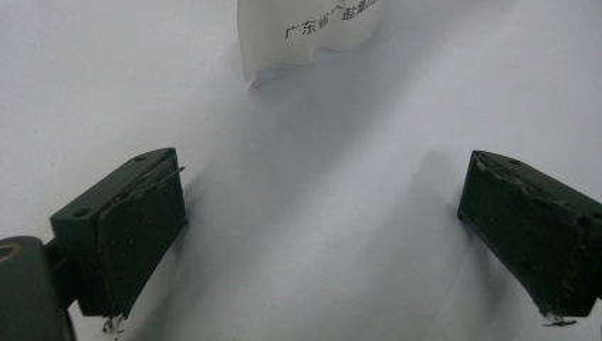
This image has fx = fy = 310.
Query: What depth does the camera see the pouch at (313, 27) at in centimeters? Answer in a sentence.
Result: I'd say 10.5 cm.
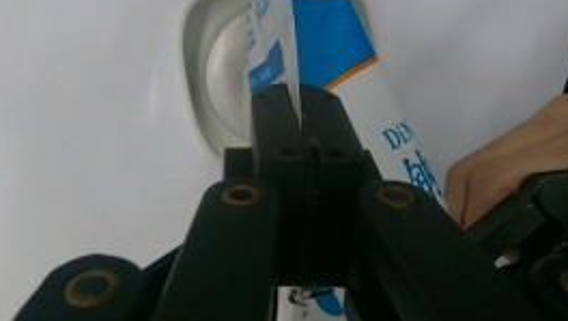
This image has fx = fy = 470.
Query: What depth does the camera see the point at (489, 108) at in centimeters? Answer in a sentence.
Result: I'd say 28.7 cm.
